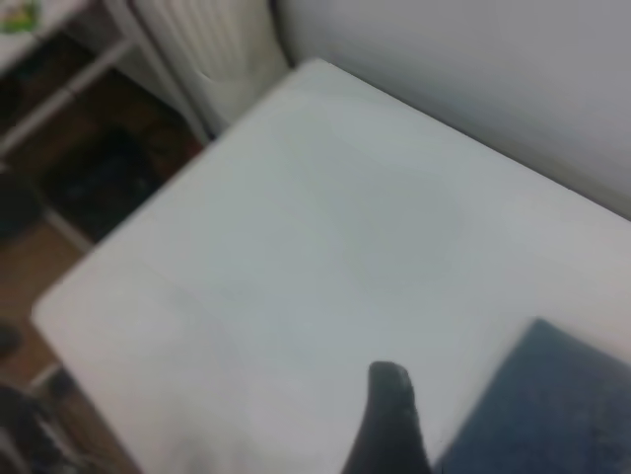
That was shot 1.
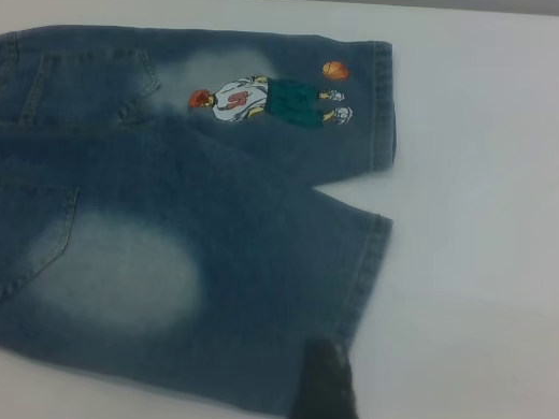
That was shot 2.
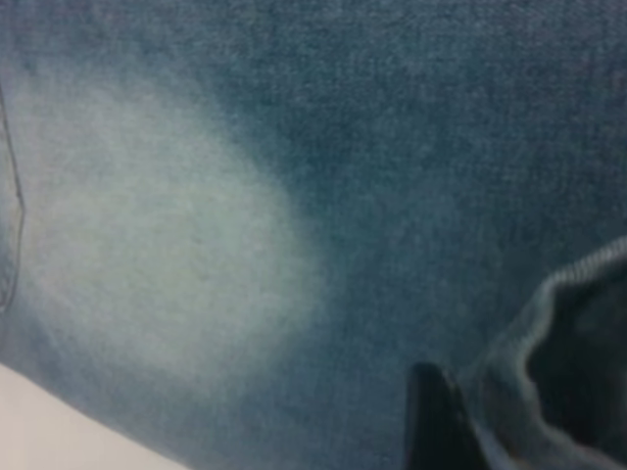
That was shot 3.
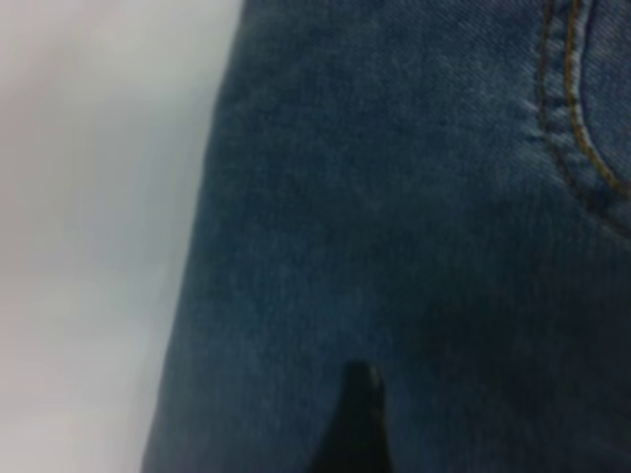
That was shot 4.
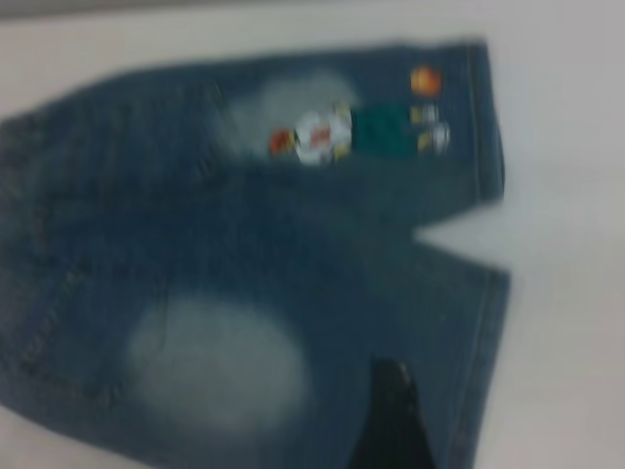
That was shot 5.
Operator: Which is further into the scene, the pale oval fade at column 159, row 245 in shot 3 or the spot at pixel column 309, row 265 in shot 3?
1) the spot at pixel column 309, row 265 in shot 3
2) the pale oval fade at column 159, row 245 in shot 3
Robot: 2)
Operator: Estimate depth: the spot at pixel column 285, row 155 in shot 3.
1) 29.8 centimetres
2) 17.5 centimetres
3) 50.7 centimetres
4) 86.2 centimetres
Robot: 2)
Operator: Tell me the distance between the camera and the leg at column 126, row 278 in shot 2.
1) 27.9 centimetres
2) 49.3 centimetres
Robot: 2)
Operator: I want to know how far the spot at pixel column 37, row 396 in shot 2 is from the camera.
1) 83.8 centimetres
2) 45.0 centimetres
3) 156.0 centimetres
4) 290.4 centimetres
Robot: 2)
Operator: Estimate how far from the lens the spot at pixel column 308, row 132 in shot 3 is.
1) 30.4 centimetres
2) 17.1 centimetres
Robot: 2)
